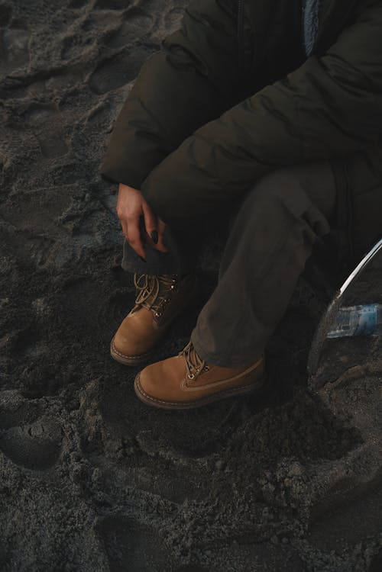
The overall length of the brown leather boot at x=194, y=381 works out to 1 foot.
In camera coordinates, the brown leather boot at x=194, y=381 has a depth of 6 feet.
